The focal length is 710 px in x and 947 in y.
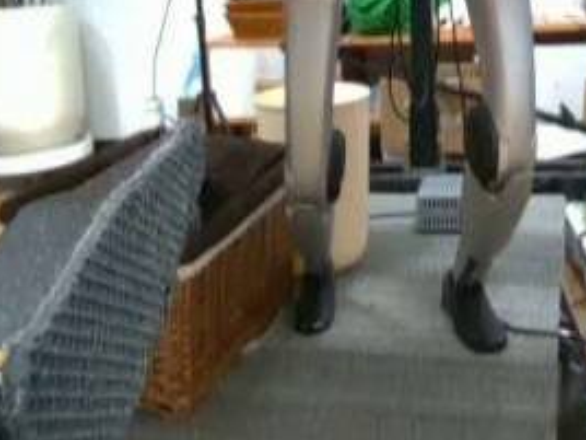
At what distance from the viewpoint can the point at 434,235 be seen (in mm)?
1576

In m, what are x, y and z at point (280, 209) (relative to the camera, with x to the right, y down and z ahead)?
(-0.016, -0.017, 1.302)

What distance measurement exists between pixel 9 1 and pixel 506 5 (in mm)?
2329

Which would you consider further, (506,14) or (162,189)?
(506,14)

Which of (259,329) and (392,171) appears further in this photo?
(392,171)

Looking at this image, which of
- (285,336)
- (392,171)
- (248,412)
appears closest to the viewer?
(248,412)

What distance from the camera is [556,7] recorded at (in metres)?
2.30

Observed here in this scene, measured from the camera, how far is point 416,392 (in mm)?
1064

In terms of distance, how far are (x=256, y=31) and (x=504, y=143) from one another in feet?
5.16

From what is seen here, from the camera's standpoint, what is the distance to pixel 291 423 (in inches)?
41.38

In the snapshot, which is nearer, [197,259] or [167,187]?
[167,187]

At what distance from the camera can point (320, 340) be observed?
1244 mm

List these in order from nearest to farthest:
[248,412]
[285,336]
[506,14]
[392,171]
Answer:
[506,14] < [248,412] < [285,336] < [392,171]

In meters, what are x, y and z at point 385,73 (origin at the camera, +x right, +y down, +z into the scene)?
(0.309, -0.365, 2.306)

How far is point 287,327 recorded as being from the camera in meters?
1.30

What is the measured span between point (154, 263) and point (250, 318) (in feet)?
3.76

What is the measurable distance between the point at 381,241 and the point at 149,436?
2.186 feet

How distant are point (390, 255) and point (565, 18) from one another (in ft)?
3.69

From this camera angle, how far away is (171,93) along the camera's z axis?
9.650 feet

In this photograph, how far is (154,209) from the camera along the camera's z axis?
10.0 cm

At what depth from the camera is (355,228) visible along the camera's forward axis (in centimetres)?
146.1

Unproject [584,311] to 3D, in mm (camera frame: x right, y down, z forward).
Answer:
(630, 153, 1458)

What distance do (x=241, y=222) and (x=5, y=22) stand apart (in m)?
1.78
